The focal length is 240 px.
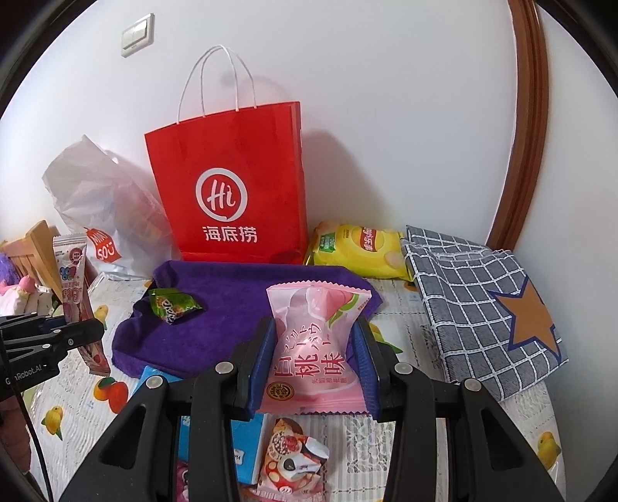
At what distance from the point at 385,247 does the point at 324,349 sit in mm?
331

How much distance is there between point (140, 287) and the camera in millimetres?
377

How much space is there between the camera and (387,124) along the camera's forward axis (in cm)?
35.3

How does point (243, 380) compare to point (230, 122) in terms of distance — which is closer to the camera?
point (243, 380)

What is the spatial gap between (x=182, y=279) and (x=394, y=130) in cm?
46.7

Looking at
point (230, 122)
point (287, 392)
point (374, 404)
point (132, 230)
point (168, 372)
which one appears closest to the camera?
point (374, 404)

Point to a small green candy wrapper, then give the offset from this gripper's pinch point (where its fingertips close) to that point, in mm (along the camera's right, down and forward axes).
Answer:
[174,305], offset (-206, 26, 174)

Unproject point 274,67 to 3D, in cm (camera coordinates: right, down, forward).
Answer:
(-6.7, -32.5, 29.4)

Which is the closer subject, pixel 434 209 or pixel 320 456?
pixel 320 456

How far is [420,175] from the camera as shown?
40.5 cm

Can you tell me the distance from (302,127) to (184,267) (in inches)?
12.67

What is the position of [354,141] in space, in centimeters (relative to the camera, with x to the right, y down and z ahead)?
(7.1, -21.3, 37.5)

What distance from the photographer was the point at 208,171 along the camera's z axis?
0.287 meters

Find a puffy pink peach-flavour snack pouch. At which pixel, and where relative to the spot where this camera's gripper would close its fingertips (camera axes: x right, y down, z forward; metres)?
[314,343], offset (-0.001, -0.001, -0.028)

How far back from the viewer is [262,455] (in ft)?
0.508

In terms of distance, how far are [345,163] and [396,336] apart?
30.2 cm

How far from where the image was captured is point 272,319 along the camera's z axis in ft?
0.362

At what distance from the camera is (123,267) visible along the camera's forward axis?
14.38 inches

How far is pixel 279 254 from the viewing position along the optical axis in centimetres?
36.4
